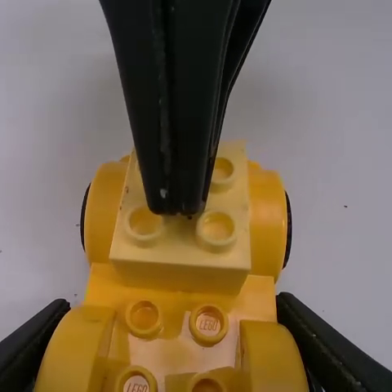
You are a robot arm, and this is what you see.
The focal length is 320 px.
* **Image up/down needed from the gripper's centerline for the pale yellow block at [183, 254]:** up
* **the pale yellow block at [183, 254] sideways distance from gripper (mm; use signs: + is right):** 3
